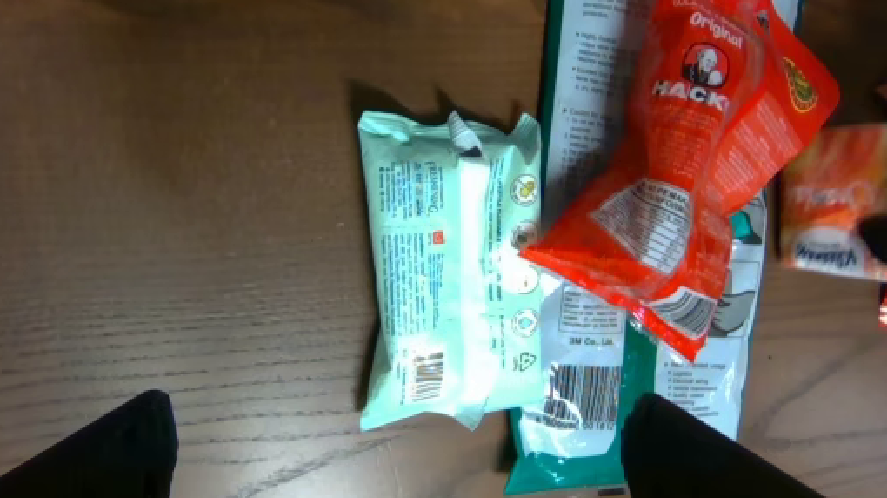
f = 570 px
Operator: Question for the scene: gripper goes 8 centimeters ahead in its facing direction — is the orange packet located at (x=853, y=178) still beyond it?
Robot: yep
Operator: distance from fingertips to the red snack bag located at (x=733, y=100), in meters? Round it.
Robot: 0.19 meters
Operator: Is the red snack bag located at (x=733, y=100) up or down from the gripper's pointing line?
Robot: up
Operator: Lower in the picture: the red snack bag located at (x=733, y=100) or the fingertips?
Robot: the fingertips
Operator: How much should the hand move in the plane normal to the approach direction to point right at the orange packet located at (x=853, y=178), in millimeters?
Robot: 221 millimeters to the right and 27 millimeters down
